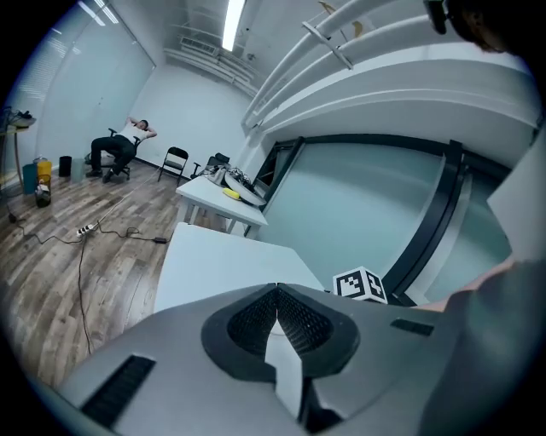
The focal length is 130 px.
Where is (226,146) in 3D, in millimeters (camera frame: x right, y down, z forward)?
(-1124, -1686, 2709)

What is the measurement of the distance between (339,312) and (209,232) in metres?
0.539

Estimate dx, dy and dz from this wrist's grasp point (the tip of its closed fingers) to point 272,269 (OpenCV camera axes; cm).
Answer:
(-1.5, 16.5, 41.2)

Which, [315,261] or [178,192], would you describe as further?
[315,261]

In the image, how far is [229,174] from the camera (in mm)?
1077

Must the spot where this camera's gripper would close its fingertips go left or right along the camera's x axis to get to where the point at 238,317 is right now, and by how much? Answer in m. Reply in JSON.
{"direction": "left", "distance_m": 0.029}

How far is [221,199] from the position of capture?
871 millimetres

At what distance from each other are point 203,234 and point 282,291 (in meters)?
0.472

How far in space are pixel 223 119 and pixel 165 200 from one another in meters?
2.197

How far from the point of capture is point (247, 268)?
45.1cm

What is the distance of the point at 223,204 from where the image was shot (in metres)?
0.814

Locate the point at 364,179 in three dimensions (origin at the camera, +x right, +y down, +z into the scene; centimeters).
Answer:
(63.6, -27.4, 77.7)

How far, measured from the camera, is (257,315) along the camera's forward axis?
78mm

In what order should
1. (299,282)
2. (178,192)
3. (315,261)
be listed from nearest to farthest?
1. (299,282)
2. (178,192)
3. (315,261)

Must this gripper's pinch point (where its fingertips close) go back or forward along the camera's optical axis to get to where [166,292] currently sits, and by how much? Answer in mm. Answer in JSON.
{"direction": "forward", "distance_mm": 110}

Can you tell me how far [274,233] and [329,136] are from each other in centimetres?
122.3

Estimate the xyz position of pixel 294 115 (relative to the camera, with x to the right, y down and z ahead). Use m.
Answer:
(0.269, -1.349, 1.411)

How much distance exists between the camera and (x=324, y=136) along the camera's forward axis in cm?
119.3

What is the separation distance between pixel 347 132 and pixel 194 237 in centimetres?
134.0

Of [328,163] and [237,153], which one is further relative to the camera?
[237,153]

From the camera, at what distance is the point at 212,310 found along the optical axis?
6.2 centimetres

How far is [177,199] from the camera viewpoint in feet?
6.439

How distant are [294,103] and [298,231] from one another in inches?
57.51

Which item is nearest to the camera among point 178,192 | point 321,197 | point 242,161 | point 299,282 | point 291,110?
point 299,282

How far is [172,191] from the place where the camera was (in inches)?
82.47

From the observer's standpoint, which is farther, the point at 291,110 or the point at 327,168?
the point at 291,110

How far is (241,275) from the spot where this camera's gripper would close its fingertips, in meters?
0.348
